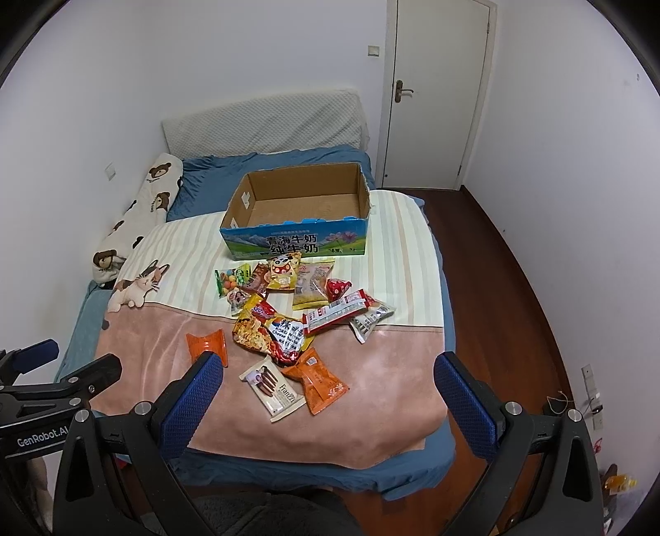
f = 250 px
I need the actual distance from the white wafer packet @ (x=274, y=388) to point (x=296, y=130), not the on-screen one. (Unit: inches) Answer: 63.9 in
Q: distance between the box @ (x=295, y=243) and point (x=391, y=233), in inches? Answer: 9.0 in
is the white wafer packet @ (x=274, y=388) behind point (x=296, y=130) depth-wise
Answer yes or no. Answer: No
Between the box @ (x=295, y=243) and point (x=381, y=104), which is nearer the lens? Answer: The box @ (x=295, y=243)
Of point (x=340, y=416) and point (x=511, y=116), which has the smaller depth? Answer: Point (x=340, y=416)
Now determine: point (x=207, y=130) or point (x=391, y=233), which is farther from the camera? Answer: Point (x=207, y=130)
Distance of point (x=225, y=126) from the lens, in inches? Answer: 54.8 in
